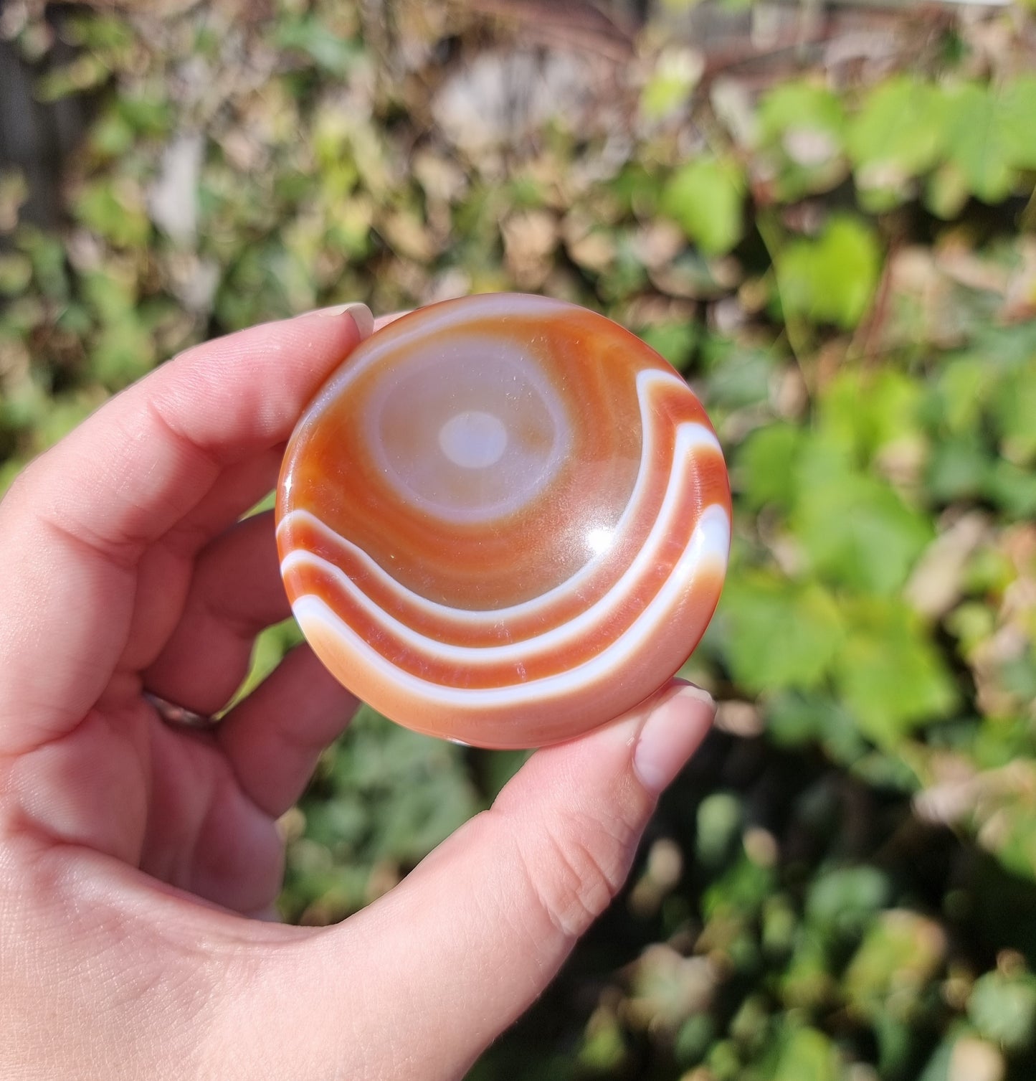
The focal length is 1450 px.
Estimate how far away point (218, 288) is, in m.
0.307
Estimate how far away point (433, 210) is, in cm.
30.0
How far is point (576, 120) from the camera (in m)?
0.286
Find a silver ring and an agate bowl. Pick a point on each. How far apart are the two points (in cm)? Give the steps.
Silver ring: pixel (179, 714), depth ≈ 23.7 cm
Agate bowl: pixel (503, 521), depth ≈ 18.7 cm
Gap across the image ≈ 6.2 cm
Depth gap = 23.7 − 18.7 = 5.0 cm
Total distance = √(gap across the image² + depth gap²) = √(6.2² + 5.0²) = 8.0 cm
